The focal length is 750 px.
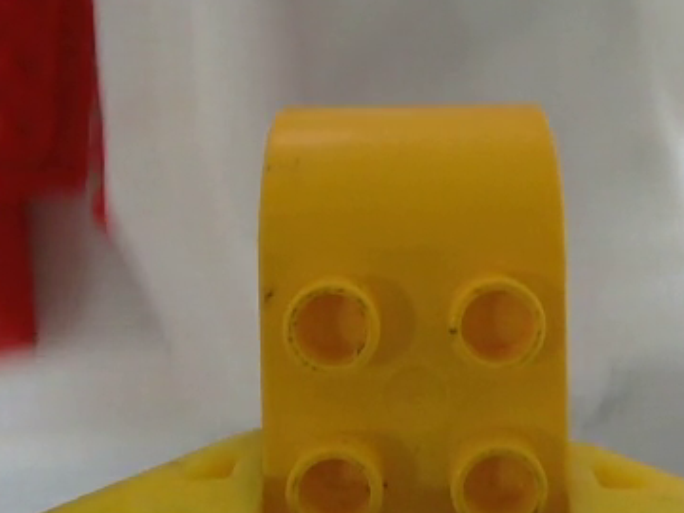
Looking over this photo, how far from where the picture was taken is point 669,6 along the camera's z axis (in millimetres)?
174

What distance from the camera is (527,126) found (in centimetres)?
8.1

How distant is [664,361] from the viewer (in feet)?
0.605

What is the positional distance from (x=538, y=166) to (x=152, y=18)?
0.090 m

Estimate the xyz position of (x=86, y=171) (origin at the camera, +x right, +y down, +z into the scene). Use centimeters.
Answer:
(-6.6, -2.2, 20.1)

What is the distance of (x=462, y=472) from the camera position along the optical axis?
3.00 inches

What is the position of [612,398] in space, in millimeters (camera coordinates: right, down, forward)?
(68, 36, 186)

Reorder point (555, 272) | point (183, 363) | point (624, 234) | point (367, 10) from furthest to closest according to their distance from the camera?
point (367, 10), point (624, 234), point (183, 363), point (555, 272)

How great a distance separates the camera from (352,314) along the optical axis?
0.258 feet

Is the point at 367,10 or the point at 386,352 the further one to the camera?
the point at 367,10

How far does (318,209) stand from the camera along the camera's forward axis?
0.261 feet

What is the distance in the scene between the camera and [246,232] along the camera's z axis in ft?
0.469

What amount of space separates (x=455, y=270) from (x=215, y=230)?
2.73 inches

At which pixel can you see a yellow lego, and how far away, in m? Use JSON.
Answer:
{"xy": [413, 360], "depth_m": 0.078}

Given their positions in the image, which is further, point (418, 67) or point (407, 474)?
point (418, 67)

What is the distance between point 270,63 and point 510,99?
0.066 meters

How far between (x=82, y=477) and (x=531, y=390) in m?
0.167

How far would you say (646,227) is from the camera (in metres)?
0.189
